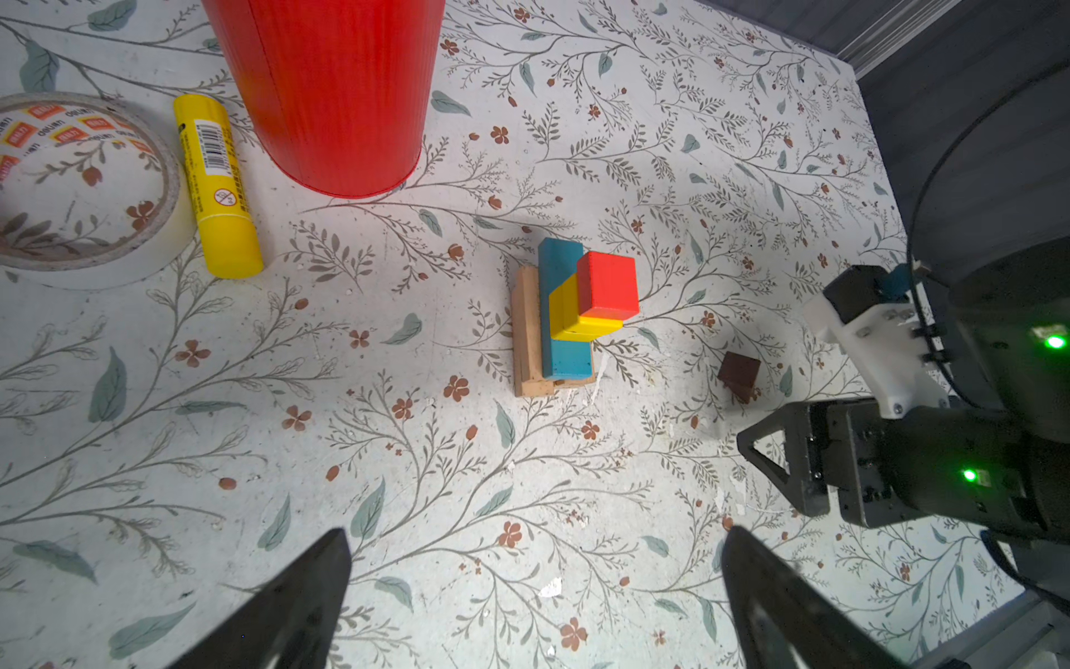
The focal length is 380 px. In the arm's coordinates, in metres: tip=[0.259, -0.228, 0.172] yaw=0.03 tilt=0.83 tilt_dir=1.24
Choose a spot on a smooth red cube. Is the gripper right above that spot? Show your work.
Smooth red cube: pixel (603, 272)
Spot straight below the gripper: (438, 496)
Gap right in the image ≈ 0.065 m
Gap up in the image ≈ 0.108 m
Image right, in the arm's axes = (cos(yaw), sin(yaw)) = (cos(0.03), sin(0.03)) = (1.000, 0.030)
Image up, in the arm's axes = (-sin(yaw), cos(yaw)) = (-0.030, 1.000)
Move = gap right × image right + gap up × image up = 0.065 × (1.000, 0.030) + 0.108 × (-0.030, 1.000) = (0.062, 0.110) m
New position = tip + move = (0.259, -0.228) + (0.062, 0.110) = (0.321, -0.118) m
Length of the move = √(0.062² + 0.110²) = 0.126 m
Lined up (within 0.02 m)? 0.126 ≥ 0.02, so no
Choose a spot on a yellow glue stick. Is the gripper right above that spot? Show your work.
Yellow glue stick: pixel (228, 240)
Spot straight below the gripper: (438, 496)
Gap right in the image ≈ -0.124 m
Gap up in the image ≈ 0.128 m
Image right, in the arm's axes = (cos(yaw), sin(yaw)) = (cos(0.03), sin(0.03)) = (1.000, 0.030)
Image up, in the arm's axes = (-sin(yaw), cos(yaw)) = (-0.030, 1.000)
Move = gap right × image right + gap up × image up = -0.124 × (1.000, 0.030) + 0.128 × (-0.030, 1.000) = (-0.128, 0.124) m
New position = tip + move = (0.259, -0.228) + (-0.128, 0.124) = (0.131, -0.104) m
Length of the move = √((-0.128)² + 0.124²) = 0.178 m
Lined up (within 0.02 m)? 0.178 ≥ 0.02, so no
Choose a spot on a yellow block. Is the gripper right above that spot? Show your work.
Yellow block: pixel (570, 326)
Spot straight below the gripper: (438, 496)
Gap right in the image ≈ 0.058 m
Gap up in the image ≈ 0.088 m
Image right, in the arm's axes = (cos(yaw), sin(yaw)) = (cos(0.03), sin(0.03)) = (1.000, 0.030)
Image up, in the arm's axes = (-sin(yaw), cos(yaw)) = (-0.030, 1.000)
Move = gap right × image right + gap up × image up = 0.058 × (1.000, 0.030) + 0.088 × (-0.030, 1.000) = (0.055, 0.090) m
New position = tip + move = (0.259, -0.228) + (0.055, 0.090) = (0.314, -0.138) m
Length of the move = √(0.055² + 0.090²) = 0.105 m
Lined up (within 0.02 m)? 0.105 ≥ 0.02, so no
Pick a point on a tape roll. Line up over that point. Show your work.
Tape roll: pixel (98, 221)
Spot straight below the gripper: (438, 496)
Gap right in the image ≈ -0.191 m
Gap up in the image ≈ 0.138 m
Image right, in the arm's axes = (cos(yaw), sin(yaw)) = (cos(0.03), sin(0.03)) = (1.000, 0.030)
Image up, in the arm's axes = (-sin(yaw), cos(yaw)) = (-0.030, 1.000)
Move = gap right × image right + gap up × image up = -0.191 × (1.000, 0.030) + 0.138 × (-0.030, 1.000) = (-0.195, 0.132) m
New position = tip + move = (0.259, -0.228) + (-0.195, 0.132) = (0.064, -0.096) m
Length of the move = √((-0.195)² + 0.132²) = 0.235 m
Lined up to begin with (within 0.02 m)? 0.235 ≥ 0.02, so no
